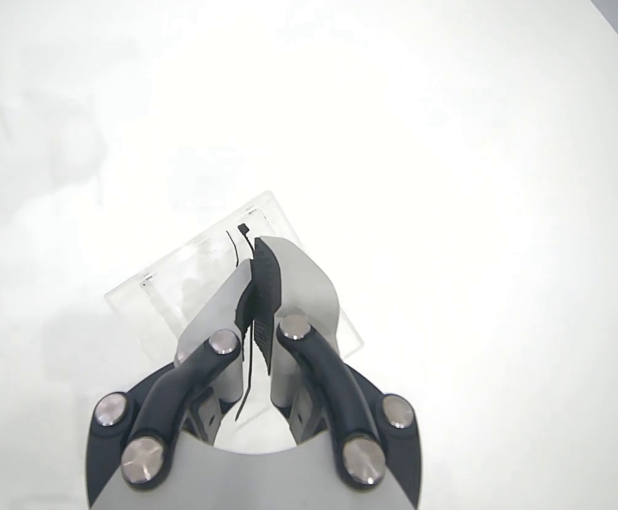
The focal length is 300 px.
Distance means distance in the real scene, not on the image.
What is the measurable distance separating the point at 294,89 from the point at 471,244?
0.522 feet

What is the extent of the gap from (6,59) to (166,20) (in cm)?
9.8

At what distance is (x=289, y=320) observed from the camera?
0.086 meters

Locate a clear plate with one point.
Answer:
[170,282]

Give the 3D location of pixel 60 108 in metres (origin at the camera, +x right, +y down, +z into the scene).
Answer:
(-0.146, -0.086, 0.145)

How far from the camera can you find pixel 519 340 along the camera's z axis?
23.4 cm

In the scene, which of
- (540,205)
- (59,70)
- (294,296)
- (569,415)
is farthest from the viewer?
(569,415)

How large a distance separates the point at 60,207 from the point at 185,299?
0.304 ft

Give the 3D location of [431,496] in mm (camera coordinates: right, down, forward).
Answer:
(90, 180, 228)

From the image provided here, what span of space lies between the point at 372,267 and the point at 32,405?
0.761 ft

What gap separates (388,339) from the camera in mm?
209

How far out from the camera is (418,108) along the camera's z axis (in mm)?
199

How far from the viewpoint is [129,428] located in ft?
0.204

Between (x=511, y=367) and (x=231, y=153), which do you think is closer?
(x=231, y=153)

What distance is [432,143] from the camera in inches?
8.03

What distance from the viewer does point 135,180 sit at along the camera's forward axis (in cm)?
16.0

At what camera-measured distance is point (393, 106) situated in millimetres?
195
